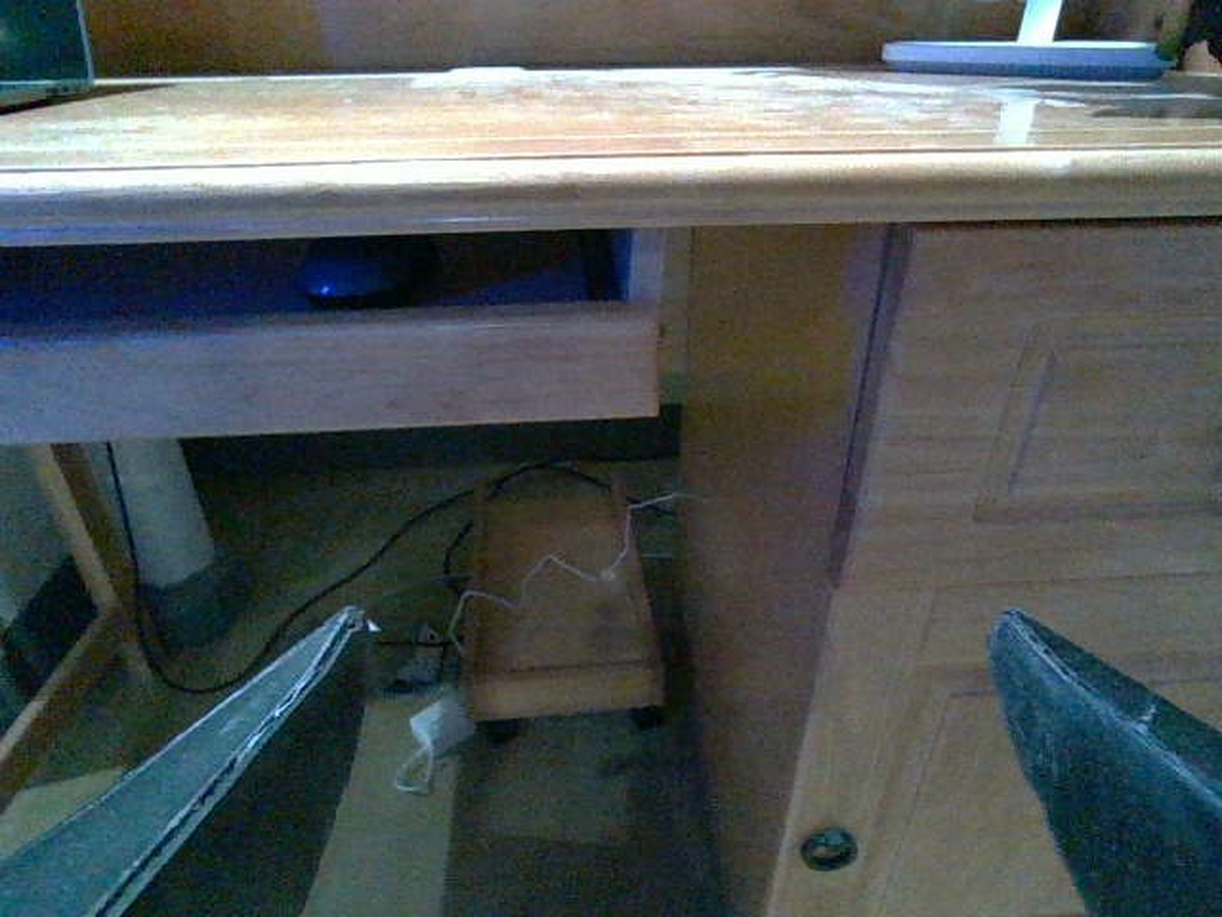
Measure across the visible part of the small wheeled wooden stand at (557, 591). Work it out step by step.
Actual size ≈ 26.5 cm
Opposite edges: (460, 599), (644, 584)
Size in pixels = √((644 − 460)² + (599 − 584)²) = 185 px
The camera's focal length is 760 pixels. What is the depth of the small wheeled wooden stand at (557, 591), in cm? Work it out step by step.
Distance from the camera = focal length × actual size ÷ size in pixels = 760 × 26.5 ÷ 185 = 108.9 cm
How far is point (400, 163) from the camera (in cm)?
29.3
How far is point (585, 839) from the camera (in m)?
0.873
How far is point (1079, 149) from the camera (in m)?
0.297
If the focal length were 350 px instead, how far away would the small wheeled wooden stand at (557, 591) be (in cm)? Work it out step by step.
Distance from the camera = focal length × actual size ÷ size in pixels = 350 × 26.5 ÷ 185 = 50.1 cm
